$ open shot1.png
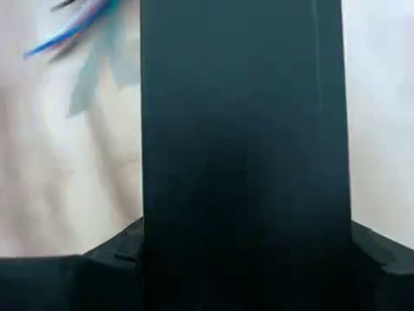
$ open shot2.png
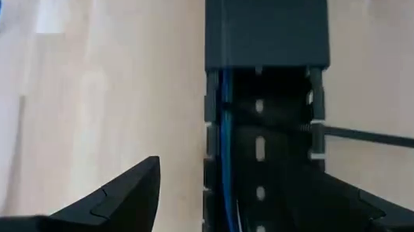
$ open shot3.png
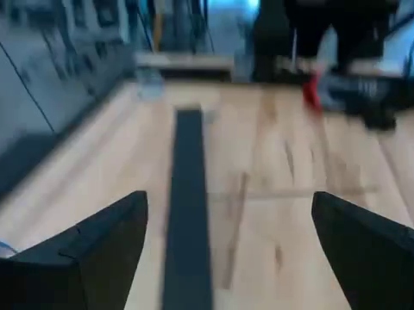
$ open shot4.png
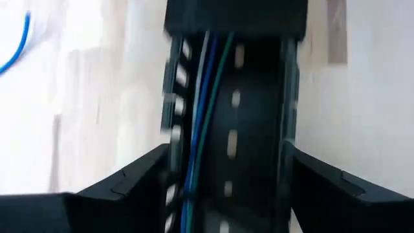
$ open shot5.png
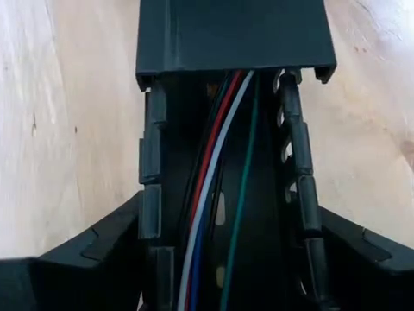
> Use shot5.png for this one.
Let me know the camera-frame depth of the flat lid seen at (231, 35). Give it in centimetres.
approximately 7.8 centimetres
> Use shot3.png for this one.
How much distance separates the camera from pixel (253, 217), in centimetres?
approximately 40.1 centimetres
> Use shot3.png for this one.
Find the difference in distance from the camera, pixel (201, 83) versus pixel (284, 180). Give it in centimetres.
approximately 31.7 centimetres
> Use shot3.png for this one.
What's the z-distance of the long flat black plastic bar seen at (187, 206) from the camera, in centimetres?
approximately 35.3 centimetres
